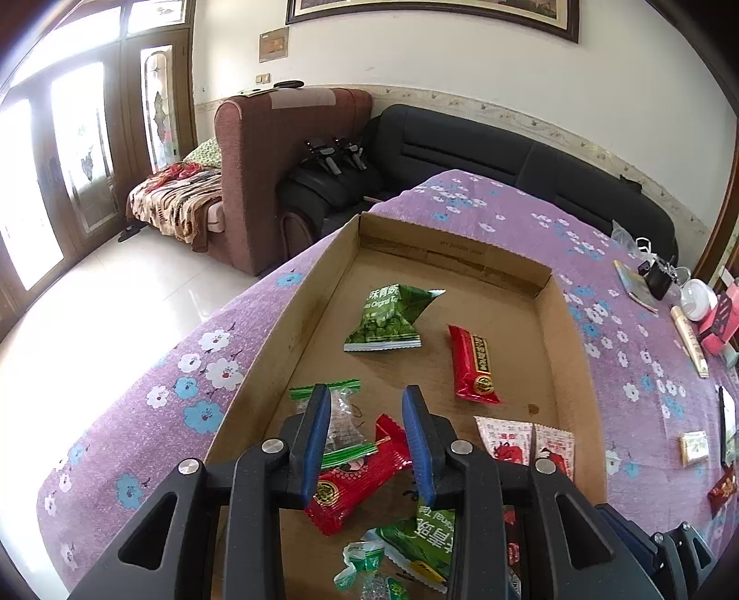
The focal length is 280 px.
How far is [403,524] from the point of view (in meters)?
0.101

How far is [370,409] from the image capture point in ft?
0.533

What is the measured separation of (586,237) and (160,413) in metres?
0.662

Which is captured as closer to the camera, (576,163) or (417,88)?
(576,163)

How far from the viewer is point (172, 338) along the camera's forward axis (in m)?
1.105

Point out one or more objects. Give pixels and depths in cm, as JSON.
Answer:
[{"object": "red packet", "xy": [356, 480], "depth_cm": 11.6}, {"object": "green pea packet", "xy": [386, 319], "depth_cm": 17.3}, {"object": "red bar", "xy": [474, 365], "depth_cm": 16.8}, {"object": "shallow cardboard box", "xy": [568, 333], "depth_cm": 18.6}]

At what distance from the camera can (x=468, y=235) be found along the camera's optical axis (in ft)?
1.090

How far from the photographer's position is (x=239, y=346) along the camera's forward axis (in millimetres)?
184

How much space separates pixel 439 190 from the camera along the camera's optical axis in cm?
43.6

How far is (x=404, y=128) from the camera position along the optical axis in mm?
1252

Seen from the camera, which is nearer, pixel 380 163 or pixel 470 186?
pixel 470 186

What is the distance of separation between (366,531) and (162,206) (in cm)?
199.7

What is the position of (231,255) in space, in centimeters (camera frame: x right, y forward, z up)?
(-70.3, 134.5, 33.3)

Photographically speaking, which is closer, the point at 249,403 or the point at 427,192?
the point at 249,403

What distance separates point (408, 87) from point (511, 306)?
5.614 feet

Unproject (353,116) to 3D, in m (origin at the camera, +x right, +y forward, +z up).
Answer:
(-0.067, 1.283, 1.121)

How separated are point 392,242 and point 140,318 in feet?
4.961

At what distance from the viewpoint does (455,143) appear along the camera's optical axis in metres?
1.180
